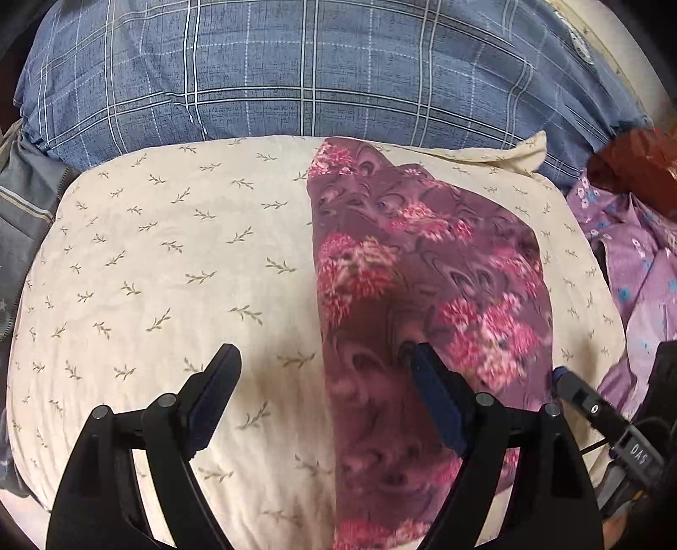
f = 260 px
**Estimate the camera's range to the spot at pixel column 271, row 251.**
Roughly 20.8 cm.

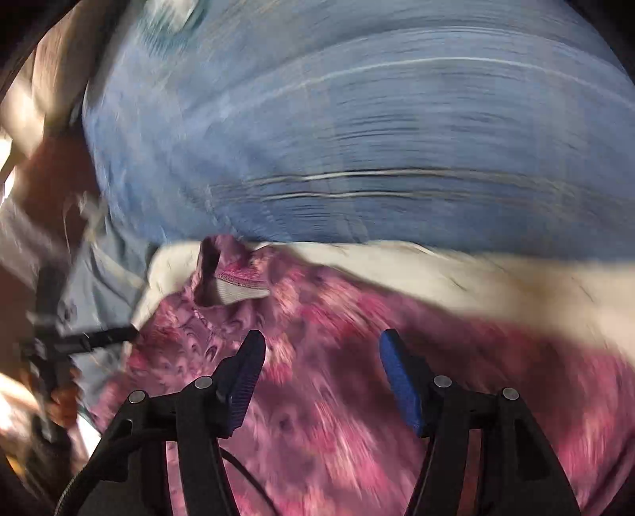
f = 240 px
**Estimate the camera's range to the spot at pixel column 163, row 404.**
Roughly 6.5 cm.

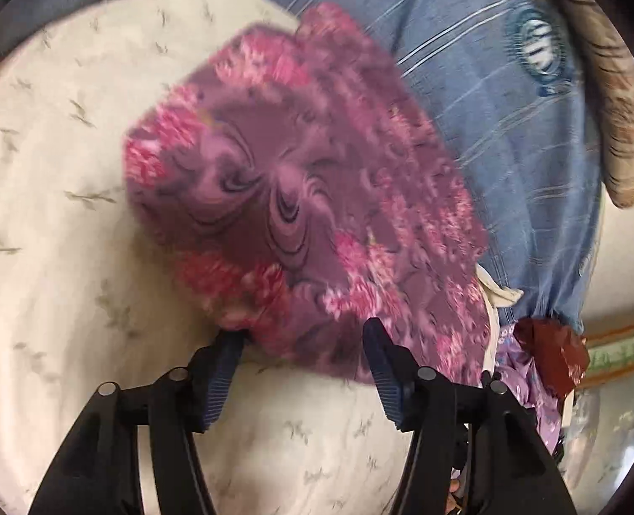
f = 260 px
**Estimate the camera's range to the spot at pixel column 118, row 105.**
Roughly 8.2 cm.

